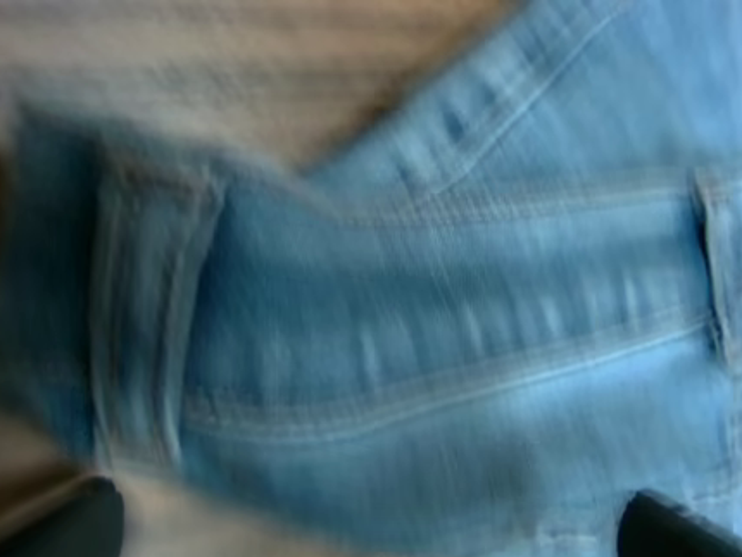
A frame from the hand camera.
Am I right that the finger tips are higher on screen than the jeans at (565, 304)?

No.

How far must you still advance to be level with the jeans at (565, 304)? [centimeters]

7 centimeters in the pointing direction.

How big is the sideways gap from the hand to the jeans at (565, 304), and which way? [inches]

Roughly 2 inches right.

